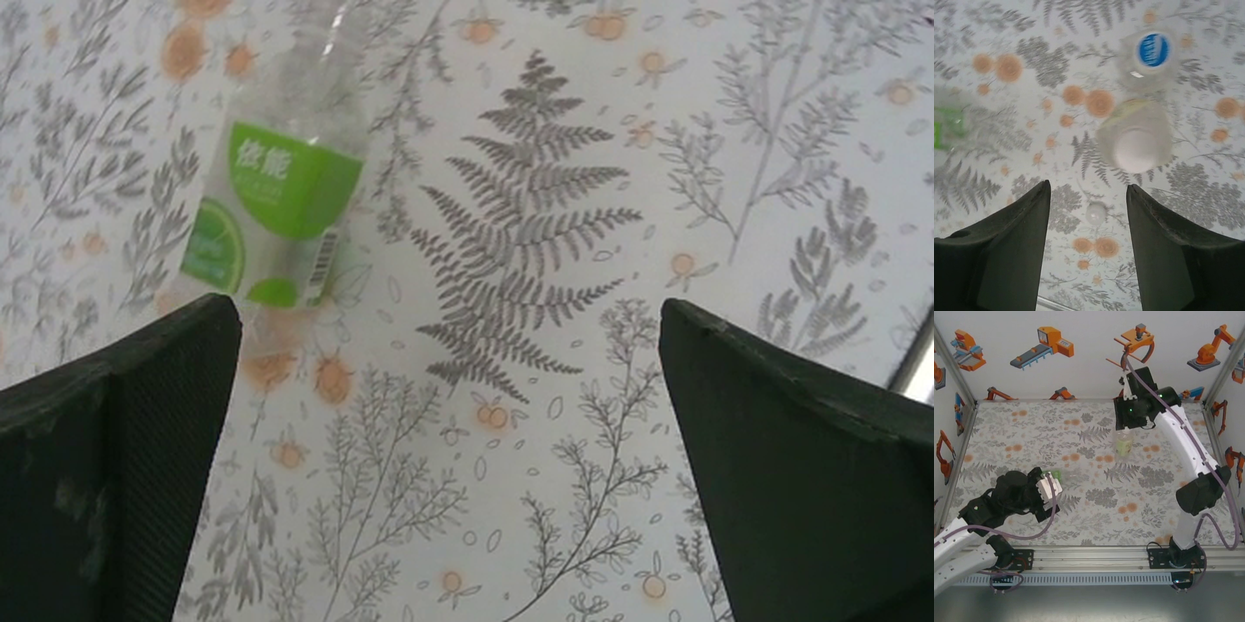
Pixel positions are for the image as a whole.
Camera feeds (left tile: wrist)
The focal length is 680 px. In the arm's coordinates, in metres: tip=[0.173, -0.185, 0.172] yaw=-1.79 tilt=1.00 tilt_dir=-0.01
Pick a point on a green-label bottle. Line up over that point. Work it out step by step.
Green-label bottle: pixel (276, 197)
Going straight down, the gripper lands at: (563, 299)
Offset right in the image ≈ -0.111 m
Offset up in the image ≈ 0.043 m
Image right, in the arm's axes = (cos(yaw), sin(yaw)) = (cos(-1.79), sin(-1.79)) = (-0.217, -0.976)
Image up, in the arm's axes = (-sin(yaw), cos(yaw)) = (0.976, -0.217)
Move = offset right * image right + offset up * image up = -0.111 * (-0.217, -0.976) + 0.043 * (0.976, -0.217) = (0.066, 0.099) m
New position = tip + move = (0.173, -0.185) + (0.066, 0.099) = (0.239, -0.086) m
Length of the move = sqrt(0.066^2 + 0.099^2) = 0.119 m
Already lined up (within 0.02 m)? 0.119 >= 0.02, so no
